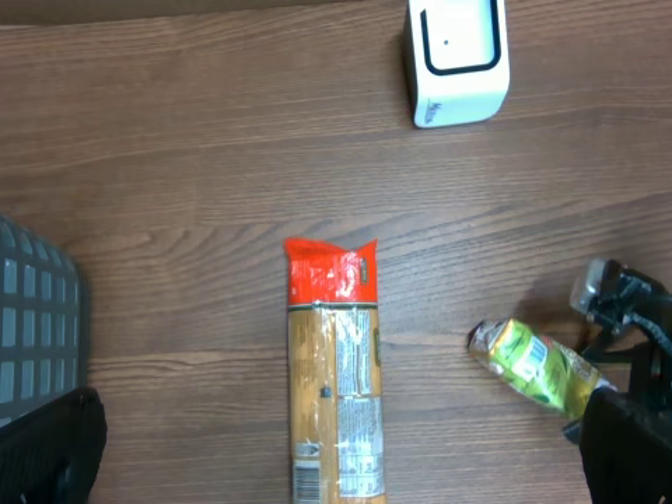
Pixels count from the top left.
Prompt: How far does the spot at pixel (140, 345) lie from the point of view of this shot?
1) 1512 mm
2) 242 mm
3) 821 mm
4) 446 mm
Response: 4)

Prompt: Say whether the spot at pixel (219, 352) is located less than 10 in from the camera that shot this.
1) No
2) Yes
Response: 1)

